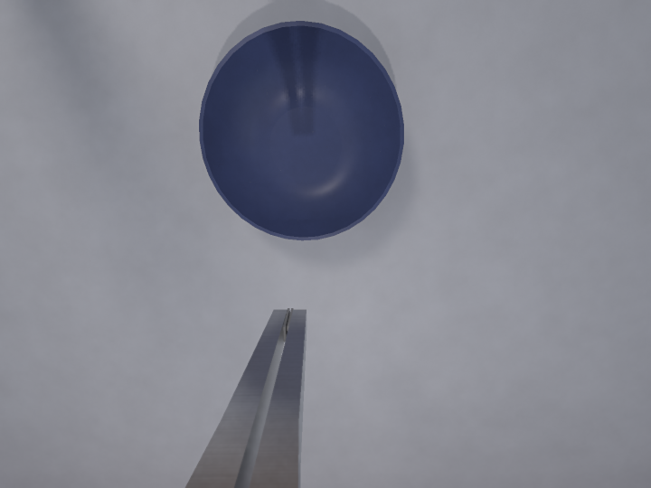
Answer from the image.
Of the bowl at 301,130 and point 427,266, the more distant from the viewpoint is point 427,266.
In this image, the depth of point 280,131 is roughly 10 inches.
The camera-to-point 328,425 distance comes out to 14 inches.
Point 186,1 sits 9 inches from the camera.
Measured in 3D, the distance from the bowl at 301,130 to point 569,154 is 10 inches.
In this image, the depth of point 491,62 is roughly 9 inches.
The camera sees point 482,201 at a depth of 11 inches.
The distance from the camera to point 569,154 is 10 inches.
